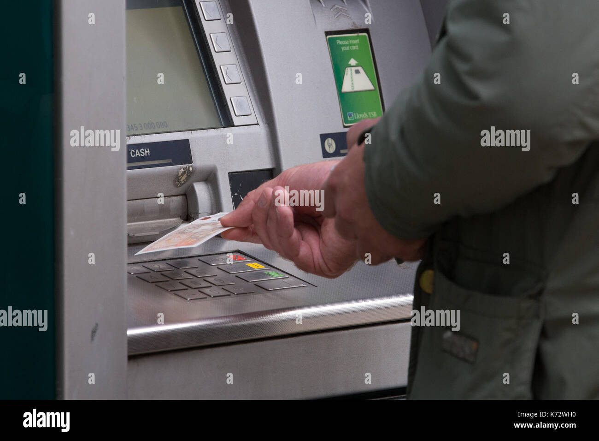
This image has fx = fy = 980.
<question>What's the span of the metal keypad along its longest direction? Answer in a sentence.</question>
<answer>It's 17.3 cm long.</answer>
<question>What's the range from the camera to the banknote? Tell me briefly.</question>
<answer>95.8 cm or so.</answer>
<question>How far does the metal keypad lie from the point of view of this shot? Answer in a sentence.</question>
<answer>Its depth is about 93.5 cm.</answer>
